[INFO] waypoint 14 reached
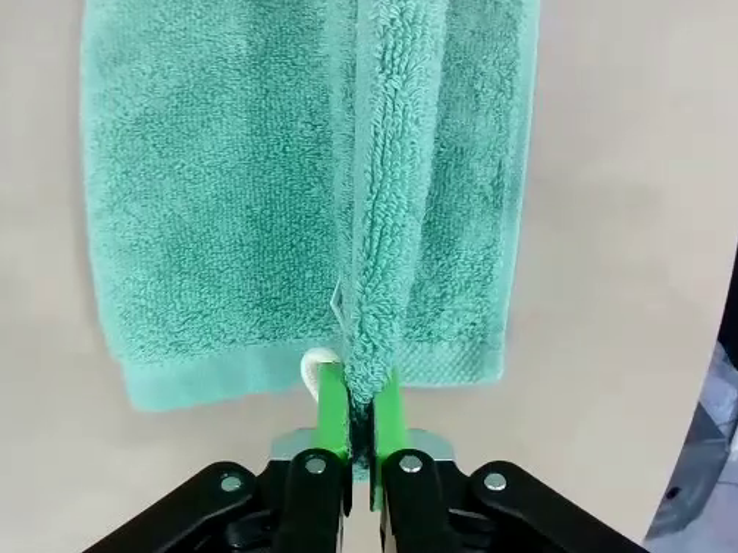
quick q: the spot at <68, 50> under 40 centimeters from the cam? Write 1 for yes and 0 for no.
1

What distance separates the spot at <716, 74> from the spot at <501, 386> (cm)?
17.3 centimeters

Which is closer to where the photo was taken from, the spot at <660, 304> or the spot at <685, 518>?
the spot at <660, 304>

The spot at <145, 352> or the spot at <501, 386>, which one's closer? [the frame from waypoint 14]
the spot at <145, 352>

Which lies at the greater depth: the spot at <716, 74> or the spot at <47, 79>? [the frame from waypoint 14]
the spot at <716, 74>

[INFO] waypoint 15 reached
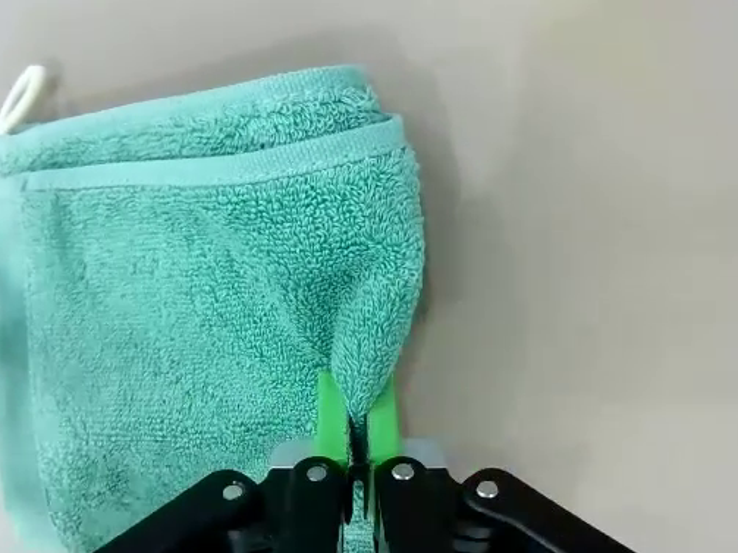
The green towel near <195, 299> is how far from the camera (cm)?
14.7 centimeters

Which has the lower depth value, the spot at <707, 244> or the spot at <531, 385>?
the spot at <707, 244>

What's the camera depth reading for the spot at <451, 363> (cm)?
16.9 centimeters

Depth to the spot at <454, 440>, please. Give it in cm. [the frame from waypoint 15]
17.7 centimeters

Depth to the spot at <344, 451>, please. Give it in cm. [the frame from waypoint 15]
11.3 centimeters

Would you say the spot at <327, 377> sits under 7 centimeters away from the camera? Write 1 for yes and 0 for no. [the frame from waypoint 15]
0

